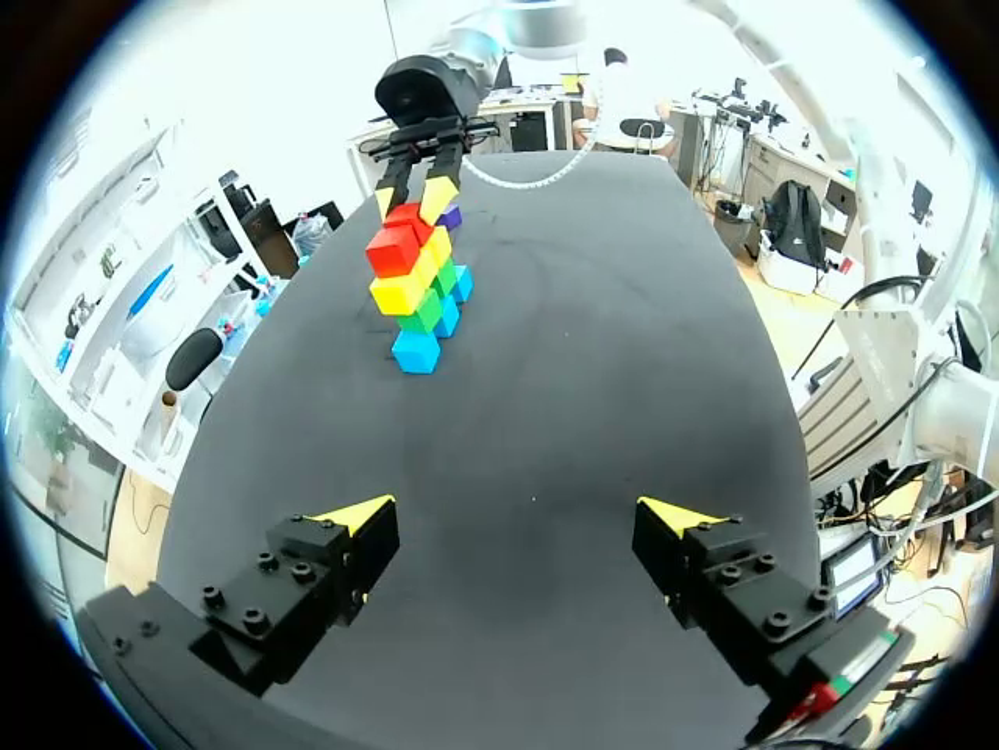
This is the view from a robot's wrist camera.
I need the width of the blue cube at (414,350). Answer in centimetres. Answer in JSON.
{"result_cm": 4.2}
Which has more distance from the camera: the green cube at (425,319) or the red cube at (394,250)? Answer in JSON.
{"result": "green cube"}
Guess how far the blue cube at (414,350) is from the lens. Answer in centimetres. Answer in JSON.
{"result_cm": 27.0}
